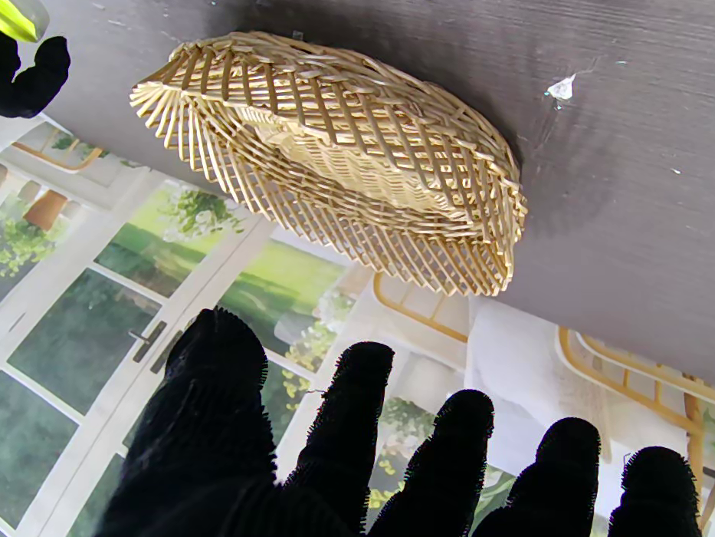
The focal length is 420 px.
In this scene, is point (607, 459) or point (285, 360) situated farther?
point (285, 360)

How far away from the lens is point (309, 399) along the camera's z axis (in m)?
0.592

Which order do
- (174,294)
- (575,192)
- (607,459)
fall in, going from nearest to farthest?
(575,192) → (607,459) → (174,294)

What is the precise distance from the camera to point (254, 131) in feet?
1.311

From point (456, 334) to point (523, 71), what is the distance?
419 millimetres

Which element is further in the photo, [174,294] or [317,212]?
[174,294]

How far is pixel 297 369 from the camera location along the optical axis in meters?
0.617

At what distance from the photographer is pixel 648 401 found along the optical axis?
0.480 m

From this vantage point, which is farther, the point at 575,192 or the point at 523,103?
the point at 575,192

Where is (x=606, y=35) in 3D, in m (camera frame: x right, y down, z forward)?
(0.106, -0.099, 0.172)

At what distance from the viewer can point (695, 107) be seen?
0.577ft

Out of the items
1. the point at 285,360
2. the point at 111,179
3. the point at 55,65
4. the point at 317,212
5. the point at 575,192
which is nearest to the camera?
the point at 575,192

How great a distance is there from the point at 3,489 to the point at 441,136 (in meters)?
0.848

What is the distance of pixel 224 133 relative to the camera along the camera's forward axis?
0.387m

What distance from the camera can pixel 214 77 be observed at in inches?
9.96

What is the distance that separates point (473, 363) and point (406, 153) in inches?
16.12

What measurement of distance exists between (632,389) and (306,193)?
45.8 cm

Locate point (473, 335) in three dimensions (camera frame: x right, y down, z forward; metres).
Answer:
(0.163, 0.094, 0.566)

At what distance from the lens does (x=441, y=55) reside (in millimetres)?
230

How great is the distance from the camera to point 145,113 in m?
0.335

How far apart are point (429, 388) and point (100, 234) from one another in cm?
68.7

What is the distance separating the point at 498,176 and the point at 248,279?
54.0cm

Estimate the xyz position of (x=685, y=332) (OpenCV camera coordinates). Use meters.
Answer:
(0.305, 0.059, 0.357)
